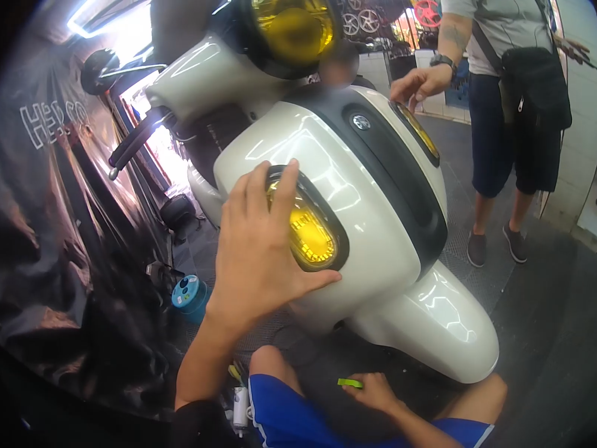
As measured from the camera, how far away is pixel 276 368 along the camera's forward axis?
0.570 meters

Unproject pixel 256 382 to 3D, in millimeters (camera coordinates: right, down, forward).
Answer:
(-128, 437, 521)

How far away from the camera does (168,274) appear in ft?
4.727

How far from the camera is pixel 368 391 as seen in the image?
380mm

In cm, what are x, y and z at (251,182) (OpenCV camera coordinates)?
(-5.1, -4.5, 24.4)

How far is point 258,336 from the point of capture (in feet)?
3.357

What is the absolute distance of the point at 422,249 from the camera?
293mm

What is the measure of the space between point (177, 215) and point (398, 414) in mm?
2286

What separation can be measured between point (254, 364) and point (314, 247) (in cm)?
53.2

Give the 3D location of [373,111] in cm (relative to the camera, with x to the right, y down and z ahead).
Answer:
(10.4, -16.3, 29.1)

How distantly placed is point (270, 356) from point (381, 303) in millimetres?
402

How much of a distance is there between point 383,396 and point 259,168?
1.612ft

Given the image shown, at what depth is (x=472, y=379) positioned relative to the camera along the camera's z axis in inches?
11.32

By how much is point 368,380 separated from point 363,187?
416 millimetres

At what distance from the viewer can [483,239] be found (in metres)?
0.901

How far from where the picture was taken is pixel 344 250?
0.278 m

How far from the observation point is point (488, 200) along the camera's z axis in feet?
2.426
